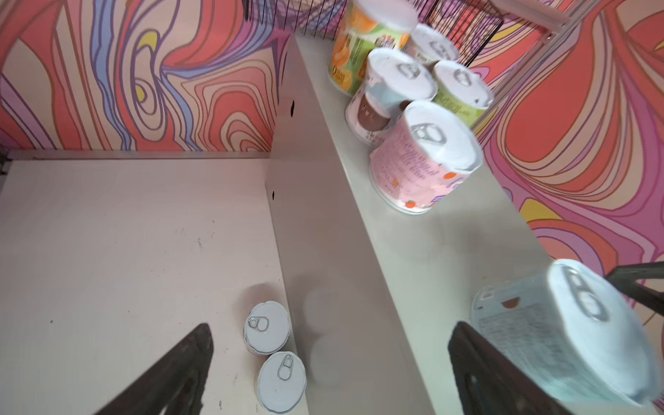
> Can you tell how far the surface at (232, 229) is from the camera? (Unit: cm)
53.1
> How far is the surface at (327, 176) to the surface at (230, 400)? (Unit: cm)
37.7
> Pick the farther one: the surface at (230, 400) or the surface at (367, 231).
surface at (230, 400)
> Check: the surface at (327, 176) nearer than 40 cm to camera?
Yep.
